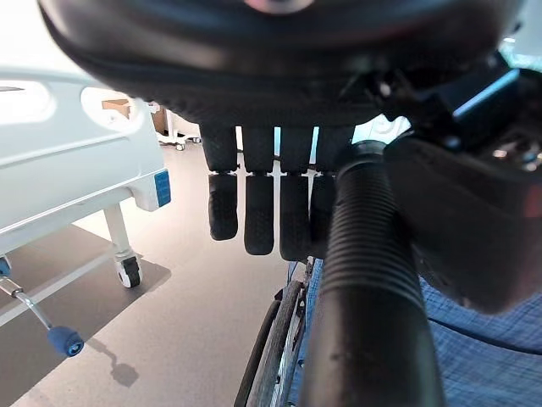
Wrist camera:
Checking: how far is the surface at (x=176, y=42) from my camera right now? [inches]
2.0 inches

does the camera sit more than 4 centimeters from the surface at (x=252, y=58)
Yep

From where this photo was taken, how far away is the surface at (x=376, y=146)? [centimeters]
9.6 centimeters

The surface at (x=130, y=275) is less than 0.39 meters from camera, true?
Nope

